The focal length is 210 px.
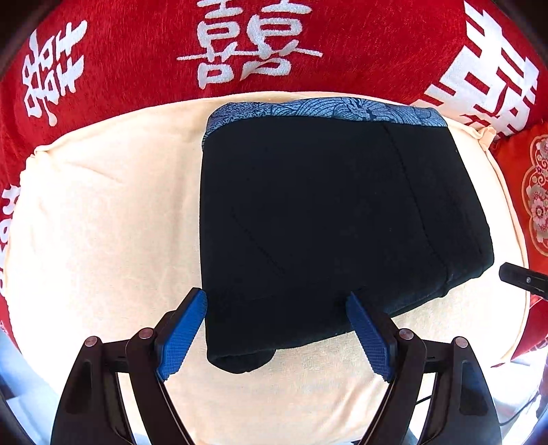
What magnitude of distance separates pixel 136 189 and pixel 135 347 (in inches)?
8.35

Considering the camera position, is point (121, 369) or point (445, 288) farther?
point (445, 288)

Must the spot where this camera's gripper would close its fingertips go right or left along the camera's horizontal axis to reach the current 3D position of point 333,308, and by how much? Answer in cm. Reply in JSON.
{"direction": "right", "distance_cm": 3.4}

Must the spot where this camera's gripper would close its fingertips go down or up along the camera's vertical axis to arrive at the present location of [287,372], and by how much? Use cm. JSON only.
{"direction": "down", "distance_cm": 10.0}

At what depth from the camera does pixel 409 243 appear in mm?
132

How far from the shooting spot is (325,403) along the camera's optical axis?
0.539ft

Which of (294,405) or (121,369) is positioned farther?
(294,405)

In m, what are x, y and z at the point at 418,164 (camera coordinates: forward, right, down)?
(0.154, 0.129, -0.062)

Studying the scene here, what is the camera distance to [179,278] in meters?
0.195

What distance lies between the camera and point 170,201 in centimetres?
21.4

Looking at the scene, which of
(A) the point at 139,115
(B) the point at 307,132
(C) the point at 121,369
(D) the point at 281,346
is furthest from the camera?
(A) the point at 139,115

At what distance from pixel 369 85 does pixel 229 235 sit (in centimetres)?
26.8

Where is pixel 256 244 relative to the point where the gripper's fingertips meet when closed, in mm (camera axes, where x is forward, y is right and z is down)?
(2, -13, -27)

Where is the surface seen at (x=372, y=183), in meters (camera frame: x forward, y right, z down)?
(0.147, 0.072, -0.037)

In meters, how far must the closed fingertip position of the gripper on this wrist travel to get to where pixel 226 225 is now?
0.052

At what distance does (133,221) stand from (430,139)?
0.340 meters

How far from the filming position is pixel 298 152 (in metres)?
0.154

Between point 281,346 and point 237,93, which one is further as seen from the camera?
point 237,93

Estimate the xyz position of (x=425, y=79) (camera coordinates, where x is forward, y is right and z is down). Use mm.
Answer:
(182, 211, -217)

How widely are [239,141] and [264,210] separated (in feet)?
0.213

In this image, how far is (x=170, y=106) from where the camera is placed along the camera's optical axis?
223mm

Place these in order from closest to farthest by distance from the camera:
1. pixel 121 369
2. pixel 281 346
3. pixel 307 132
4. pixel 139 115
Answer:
pixel 121 369
pixel 281 346
pixel 307 132
pixel 139 115

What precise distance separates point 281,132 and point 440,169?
0.156 metres

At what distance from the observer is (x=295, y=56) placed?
0.182m

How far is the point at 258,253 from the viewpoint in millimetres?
131

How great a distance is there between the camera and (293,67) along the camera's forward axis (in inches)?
7.75

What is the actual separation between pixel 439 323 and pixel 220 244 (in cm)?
26.2
